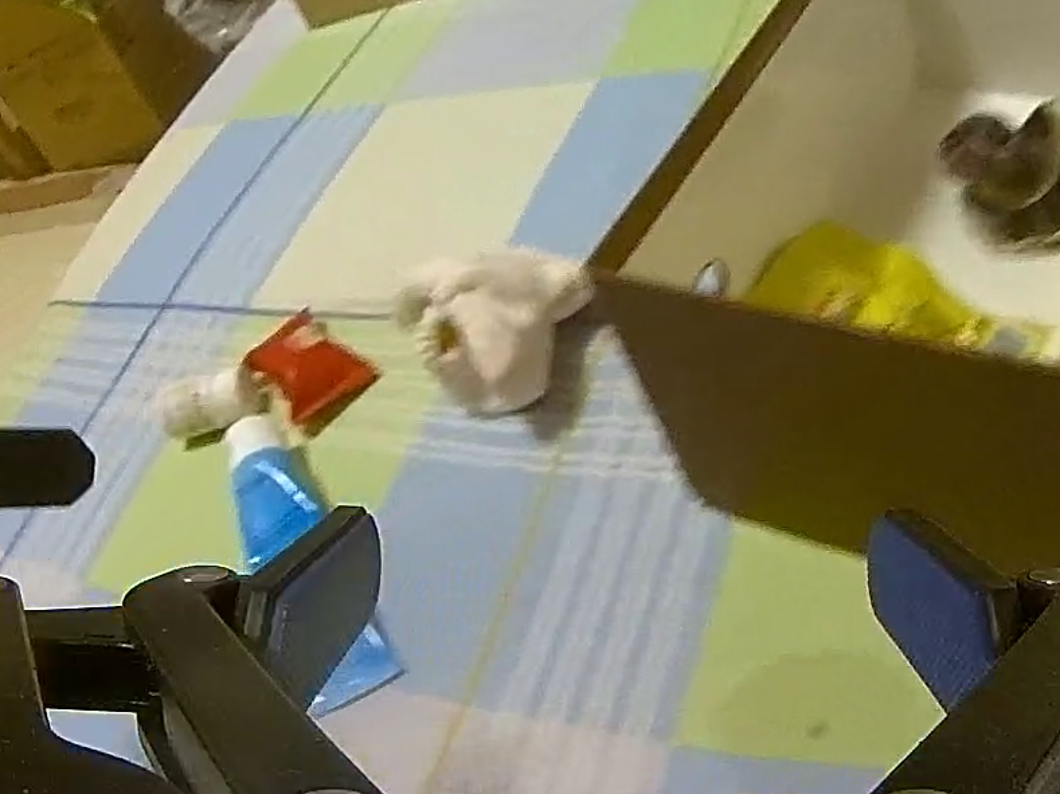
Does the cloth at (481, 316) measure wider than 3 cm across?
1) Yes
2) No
1
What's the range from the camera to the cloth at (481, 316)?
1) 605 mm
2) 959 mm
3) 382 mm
3
